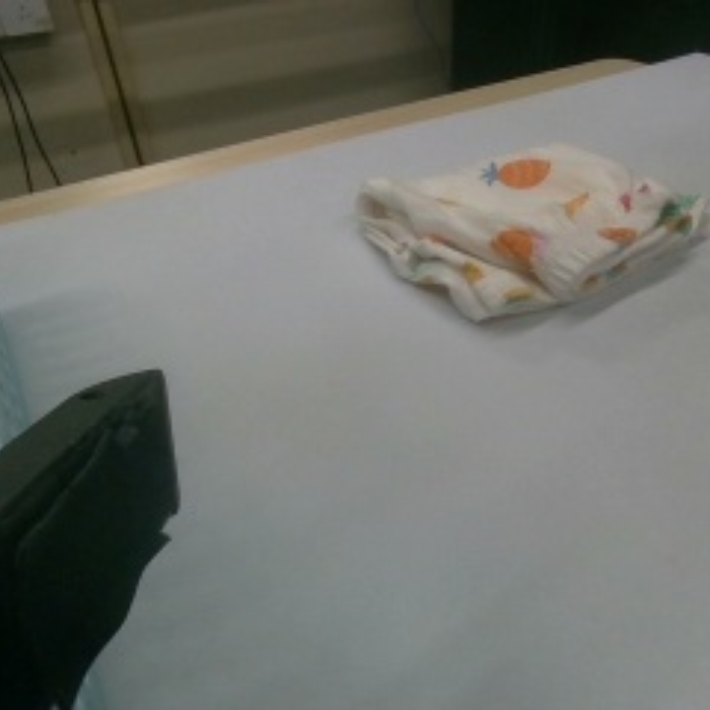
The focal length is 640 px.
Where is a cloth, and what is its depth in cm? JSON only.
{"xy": [522, 229], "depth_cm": 28.8}
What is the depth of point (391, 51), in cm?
171.0
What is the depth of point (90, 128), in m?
1.34
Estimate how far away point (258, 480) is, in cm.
21.7
